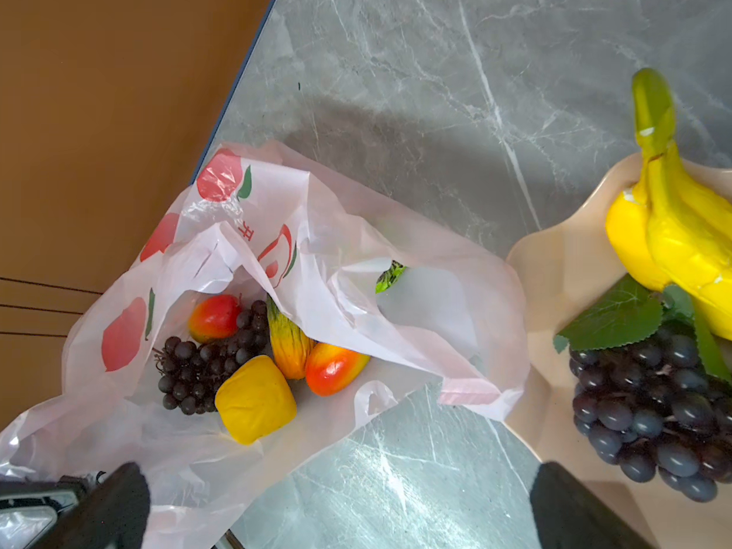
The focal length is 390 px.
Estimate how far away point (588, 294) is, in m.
0.30
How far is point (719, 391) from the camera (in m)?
0.24
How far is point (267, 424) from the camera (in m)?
0.39
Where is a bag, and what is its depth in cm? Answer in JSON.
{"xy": [329, 231], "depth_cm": 26.4}
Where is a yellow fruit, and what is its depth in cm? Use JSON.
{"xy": [254, 399], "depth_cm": 38.3}
